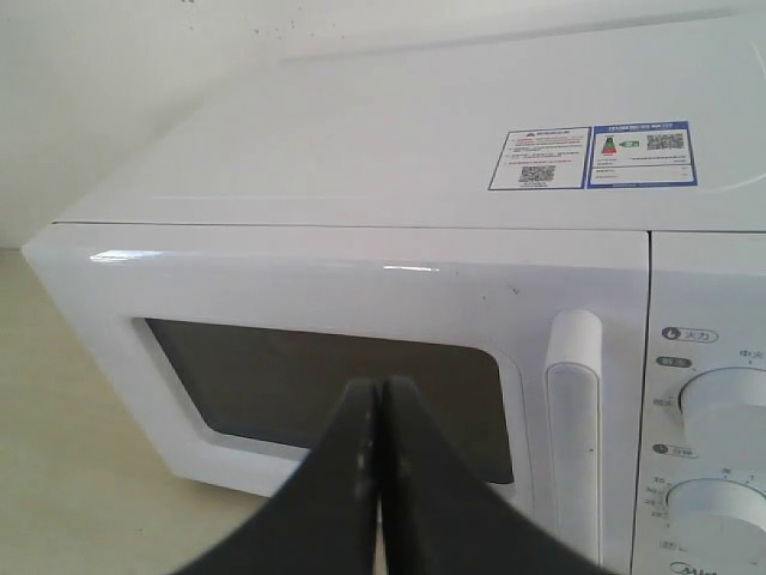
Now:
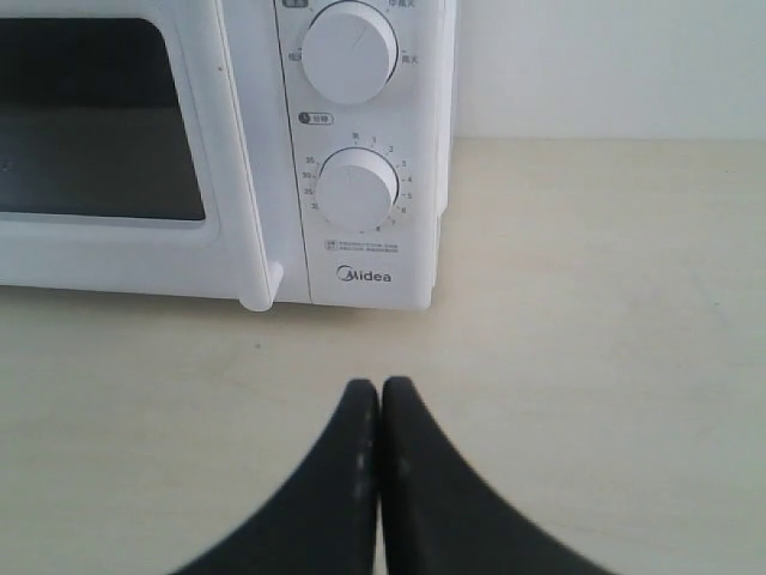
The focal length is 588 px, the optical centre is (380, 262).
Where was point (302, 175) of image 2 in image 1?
[645, 489]
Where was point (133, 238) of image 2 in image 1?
hidden
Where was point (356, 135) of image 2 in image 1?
[727, 471]
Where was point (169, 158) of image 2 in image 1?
[484, 448]
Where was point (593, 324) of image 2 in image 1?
out of view
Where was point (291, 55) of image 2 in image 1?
[657, 401]
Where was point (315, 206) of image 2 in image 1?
[656, 514]
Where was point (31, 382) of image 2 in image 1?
out of view
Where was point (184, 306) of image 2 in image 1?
hidden
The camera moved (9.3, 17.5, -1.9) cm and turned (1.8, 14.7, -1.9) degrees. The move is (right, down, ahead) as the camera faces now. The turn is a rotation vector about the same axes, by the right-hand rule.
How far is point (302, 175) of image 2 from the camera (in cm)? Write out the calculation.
In image 1: (645, 489)
Lens distortion: small
Without the rotation = (645, 489) rotated by (-1.8, -14.7, 1.9) degrees = (474, 498)
Parallax in y = 498 - 175 = 323 px
Pixels from centre = 498 - 262 = 236 px
Depth = (focal length * move down - pixels from centre * move ahead) / parallax = (588 * 17.5 - 236 * (-1.9)) / 323 = (10290 - (-448.4)) / 323 = 10738.4 / 323 = 33.2 cm
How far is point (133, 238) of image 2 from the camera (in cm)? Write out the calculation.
In image 1: hidden, so can't triangulate
Estimated depth: about 36.1 cm
